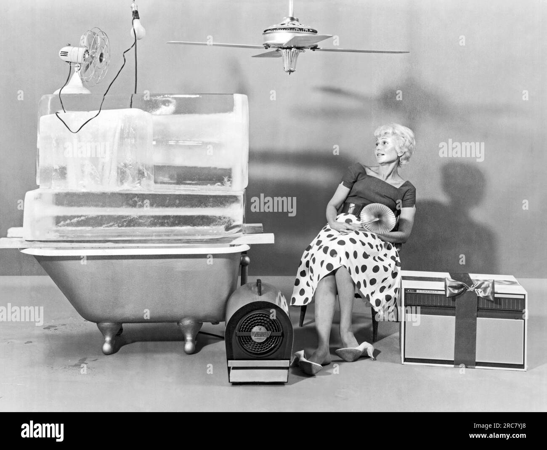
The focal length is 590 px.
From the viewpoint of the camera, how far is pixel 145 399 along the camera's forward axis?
2.40 metres

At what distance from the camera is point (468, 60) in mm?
4316

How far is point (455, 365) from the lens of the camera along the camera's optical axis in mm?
2750

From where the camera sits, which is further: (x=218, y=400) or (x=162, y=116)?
(x=162, y=116)

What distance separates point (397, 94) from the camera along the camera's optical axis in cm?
437

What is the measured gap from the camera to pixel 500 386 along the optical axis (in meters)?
2.55

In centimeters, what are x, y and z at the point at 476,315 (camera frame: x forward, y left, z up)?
(269, -92, -41)

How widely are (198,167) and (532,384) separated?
1.81 metres

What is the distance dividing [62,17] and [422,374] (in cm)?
349

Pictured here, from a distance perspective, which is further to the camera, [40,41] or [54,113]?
[40,41]

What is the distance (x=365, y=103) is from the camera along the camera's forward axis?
439cm

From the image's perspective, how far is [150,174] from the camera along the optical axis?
285cm

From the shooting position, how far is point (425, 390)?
8.23ft

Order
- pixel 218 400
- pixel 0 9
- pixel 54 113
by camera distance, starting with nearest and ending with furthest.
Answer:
pixel 218 400 → pixel 54 113 → pixel 0 9

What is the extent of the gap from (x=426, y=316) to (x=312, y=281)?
0.56 meters

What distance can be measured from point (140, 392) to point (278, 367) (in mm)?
585

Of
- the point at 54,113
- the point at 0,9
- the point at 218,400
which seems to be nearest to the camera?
the point at 218,400

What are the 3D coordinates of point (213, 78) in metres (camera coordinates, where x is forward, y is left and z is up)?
(4.34, 0.44, 1.07)

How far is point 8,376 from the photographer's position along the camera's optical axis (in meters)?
2.63

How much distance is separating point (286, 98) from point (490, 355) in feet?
8.00

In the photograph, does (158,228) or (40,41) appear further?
(40,41)

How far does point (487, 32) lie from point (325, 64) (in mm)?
1185

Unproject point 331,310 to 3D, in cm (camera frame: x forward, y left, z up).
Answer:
(280, -27, -41)
